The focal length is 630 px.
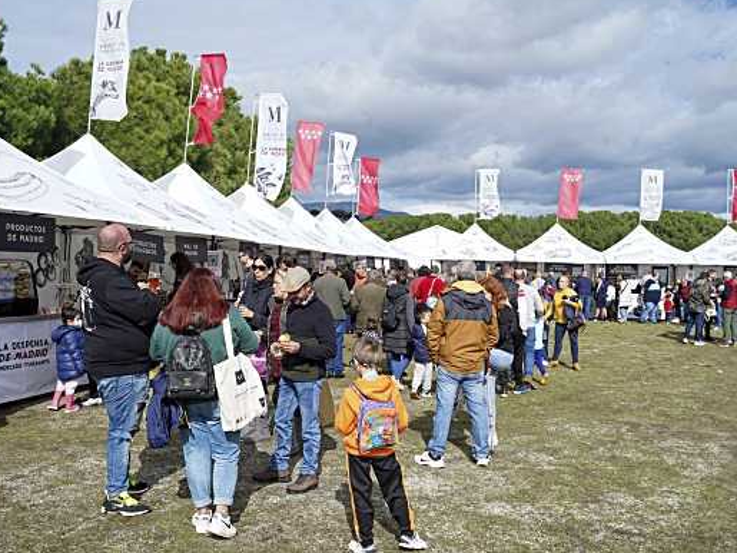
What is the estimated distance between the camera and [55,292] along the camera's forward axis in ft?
38.5

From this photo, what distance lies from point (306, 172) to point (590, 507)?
18.1 meters

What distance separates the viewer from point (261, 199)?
19.9 meters

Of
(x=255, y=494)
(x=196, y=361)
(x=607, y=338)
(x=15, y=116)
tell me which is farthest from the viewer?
(x=15, y=116)

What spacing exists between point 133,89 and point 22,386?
85.9 feet

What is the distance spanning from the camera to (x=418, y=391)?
9.24 metres

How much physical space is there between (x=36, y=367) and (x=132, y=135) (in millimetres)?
23419

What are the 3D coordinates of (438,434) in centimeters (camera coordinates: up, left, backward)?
(-144, -64, -571)

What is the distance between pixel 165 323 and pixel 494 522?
2.73 meters

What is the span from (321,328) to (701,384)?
28.7 feet

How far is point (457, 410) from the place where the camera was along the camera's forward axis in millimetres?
8247

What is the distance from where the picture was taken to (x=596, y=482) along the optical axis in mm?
5560

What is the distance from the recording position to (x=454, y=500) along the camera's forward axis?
4.96m

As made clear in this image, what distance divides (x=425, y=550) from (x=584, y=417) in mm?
4707

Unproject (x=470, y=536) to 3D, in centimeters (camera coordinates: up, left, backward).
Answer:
(-177, -69, -428)

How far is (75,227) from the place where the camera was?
11.4 metres

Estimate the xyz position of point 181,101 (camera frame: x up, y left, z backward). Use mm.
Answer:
(9575, 10254, -34169)

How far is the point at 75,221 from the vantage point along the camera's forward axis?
34.5 feet

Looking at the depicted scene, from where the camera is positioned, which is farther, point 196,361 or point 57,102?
point 57,102

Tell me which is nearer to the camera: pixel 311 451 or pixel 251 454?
pixel 311 451

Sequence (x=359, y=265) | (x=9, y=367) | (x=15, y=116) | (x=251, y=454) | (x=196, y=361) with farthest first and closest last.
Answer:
1. (x=15, y=116)
2. (x=359, y=265)
3. (x=9, y=367)
4. (x=251, y=454)
5. (x=196, y=361)

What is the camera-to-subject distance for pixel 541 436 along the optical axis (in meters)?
7.06
